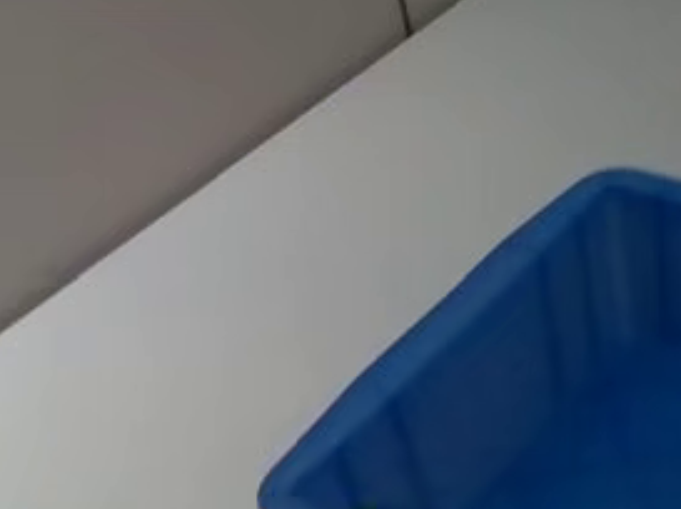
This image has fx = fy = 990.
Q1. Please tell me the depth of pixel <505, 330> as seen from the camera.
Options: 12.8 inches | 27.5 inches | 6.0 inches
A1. 12.8 inches

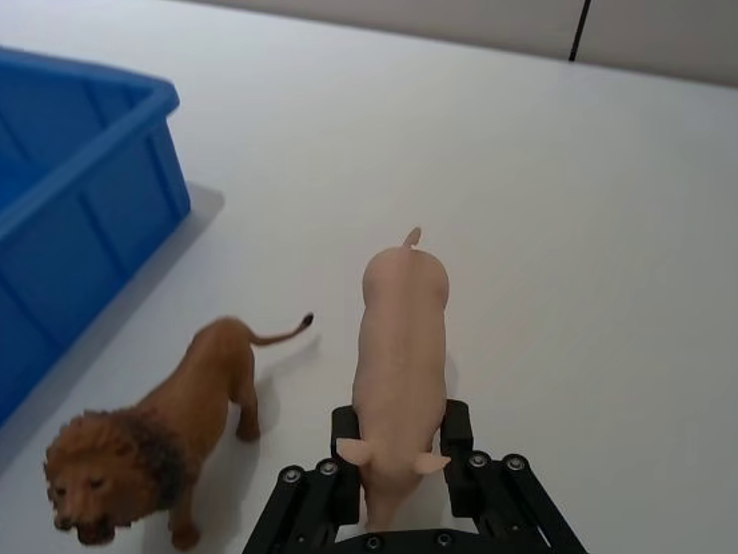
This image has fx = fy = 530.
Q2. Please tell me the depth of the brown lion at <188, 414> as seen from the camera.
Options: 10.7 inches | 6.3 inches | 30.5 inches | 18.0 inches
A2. 6.3 inches

